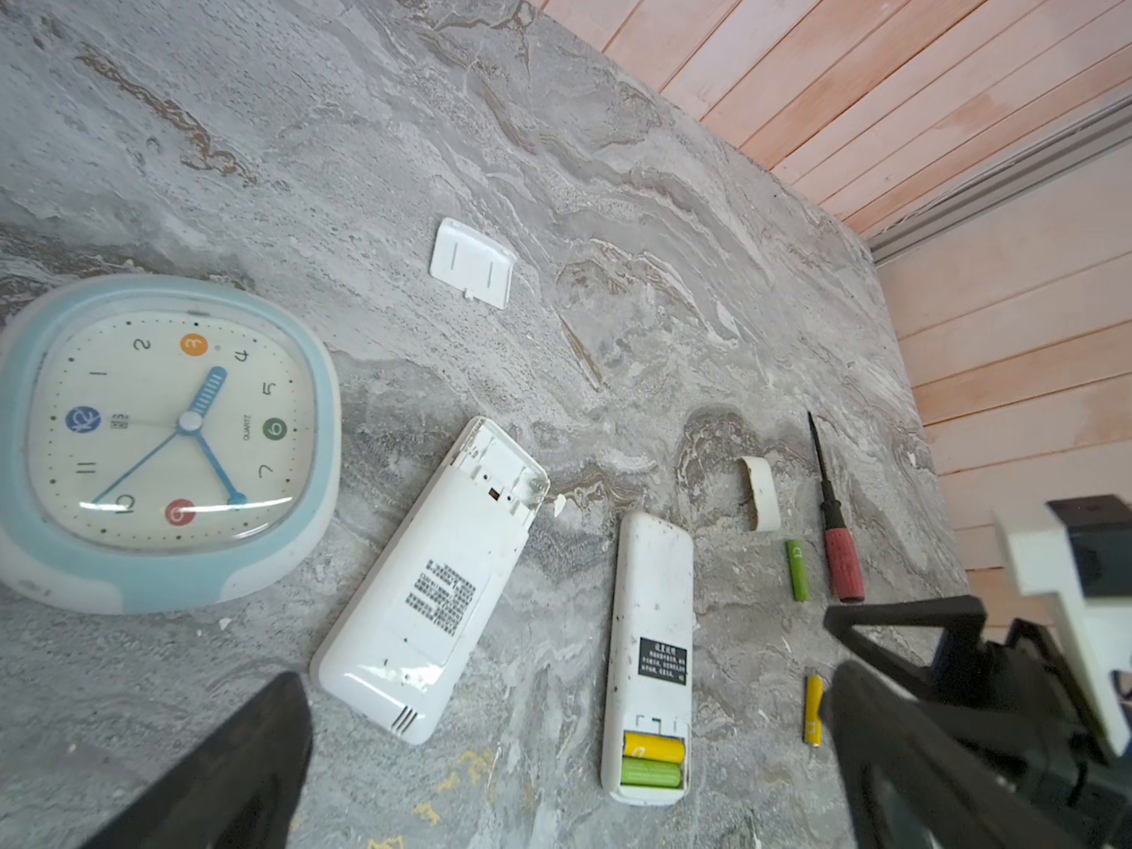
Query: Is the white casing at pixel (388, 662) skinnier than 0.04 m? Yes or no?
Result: no
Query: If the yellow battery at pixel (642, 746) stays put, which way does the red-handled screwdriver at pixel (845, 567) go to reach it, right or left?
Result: left
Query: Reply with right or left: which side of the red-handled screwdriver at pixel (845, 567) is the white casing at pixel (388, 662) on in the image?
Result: left
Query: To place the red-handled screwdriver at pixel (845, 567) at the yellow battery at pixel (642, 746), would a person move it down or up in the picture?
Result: down
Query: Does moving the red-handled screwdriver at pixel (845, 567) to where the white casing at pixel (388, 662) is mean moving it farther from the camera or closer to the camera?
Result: closer
